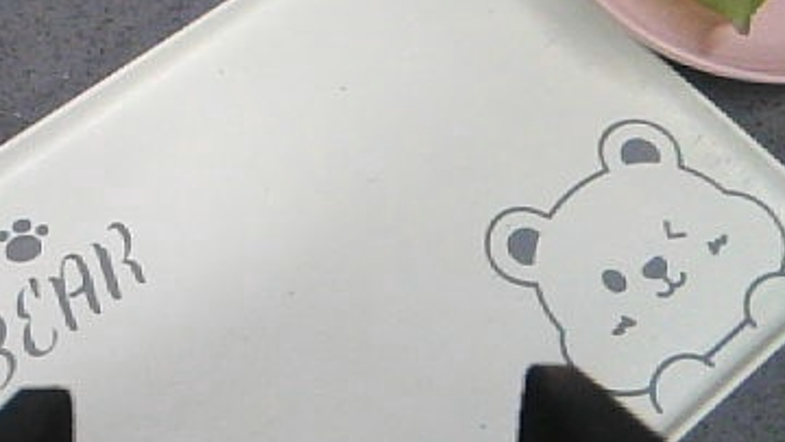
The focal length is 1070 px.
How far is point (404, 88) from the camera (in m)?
0.485
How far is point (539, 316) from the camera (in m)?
0.439
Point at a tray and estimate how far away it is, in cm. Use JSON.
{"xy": [293, 253], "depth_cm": 44.9}
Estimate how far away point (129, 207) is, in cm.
45.7
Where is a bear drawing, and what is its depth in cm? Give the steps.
Location: (650, 264)
Endpoints: (585, 179), (721, 350)
Size in the image = √((721 − 585)² + (350 − 179)²) = 218 px
Physical size ≈ 8.8 cm
Depth = focal length × physical size / size in the image = 1070 × 8.8 / 218 = 43.2 cm
